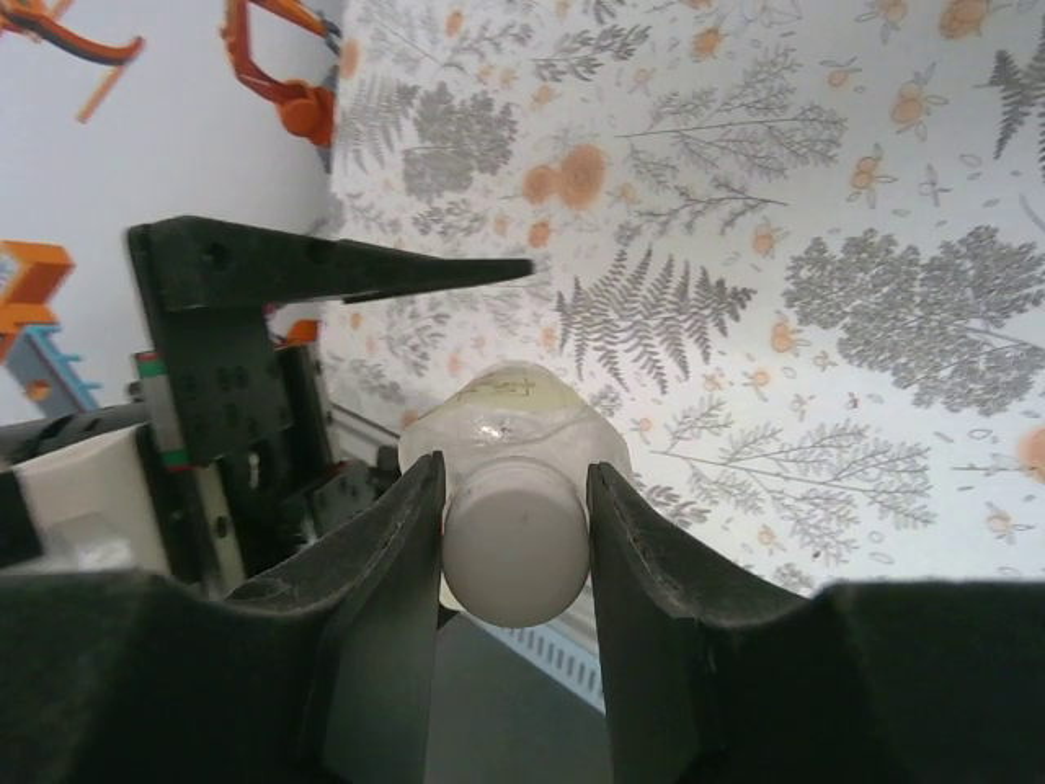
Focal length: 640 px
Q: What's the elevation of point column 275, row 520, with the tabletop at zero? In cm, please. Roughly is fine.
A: It's 29 centimetres up.
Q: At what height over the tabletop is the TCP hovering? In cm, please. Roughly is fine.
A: The drop is 27 centimetres.
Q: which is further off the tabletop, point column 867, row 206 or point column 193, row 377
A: Point column 193, row 377 is higher.
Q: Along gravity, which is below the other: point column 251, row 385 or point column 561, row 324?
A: It's point column 561, row 324.
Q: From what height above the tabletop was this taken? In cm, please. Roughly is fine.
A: It's 38 centimetres up.
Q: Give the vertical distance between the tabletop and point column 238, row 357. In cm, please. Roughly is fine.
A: Its height is 30 centimetres.
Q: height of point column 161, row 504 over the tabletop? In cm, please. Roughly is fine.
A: Its height is 32 centimetres.
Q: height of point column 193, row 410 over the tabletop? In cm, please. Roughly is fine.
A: It's 32 centimetres up.
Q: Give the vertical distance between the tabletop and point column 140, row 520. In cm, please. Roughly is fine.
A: It's 33 centimetres up.
